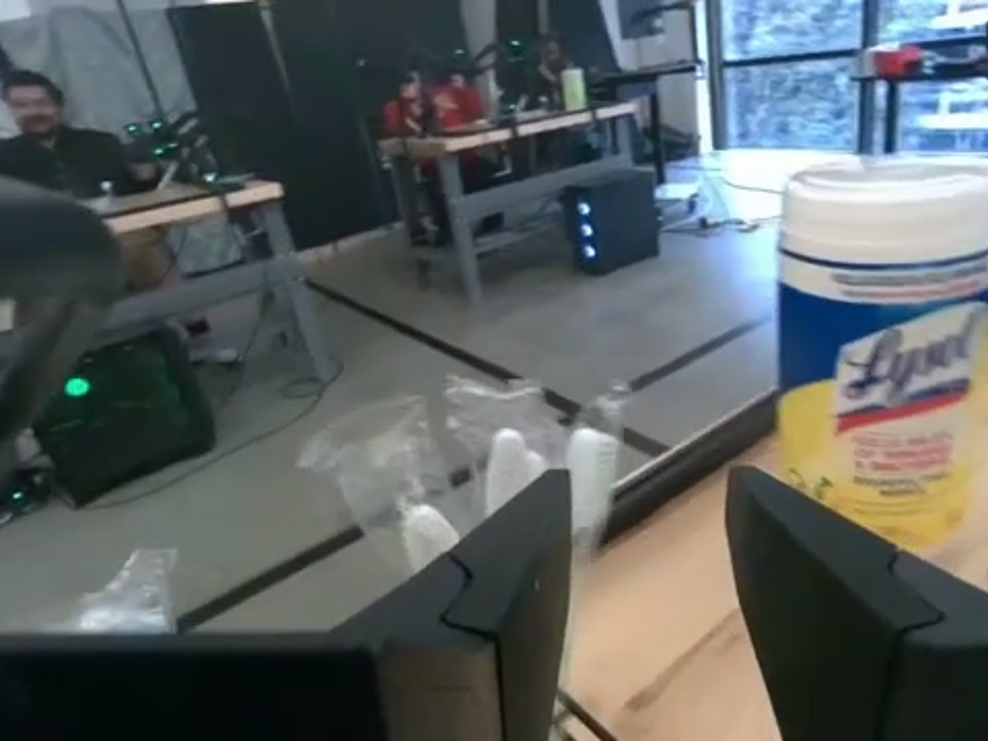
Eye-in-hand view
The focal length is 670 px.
**Question:** how far do I still have to push forward to be even with the wipes tub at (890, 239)
[a] 29.7 centimetres [b] 14.0 centimetres [c] 20.4 centimetres [d] 9.6 centimetres
**Answer:** c

**Question:** how far left or right do the fingers have to go to be in line with the wipes tub
[a] left: 12.1 centimetres [b] right: 12.1 centimetres
**Answer:** b

**Question:** Would the jaws have to travel up or down in the wrist-cam image to be aimed directly at the wipes tub?
[a] down [b] up
**Answer:** b

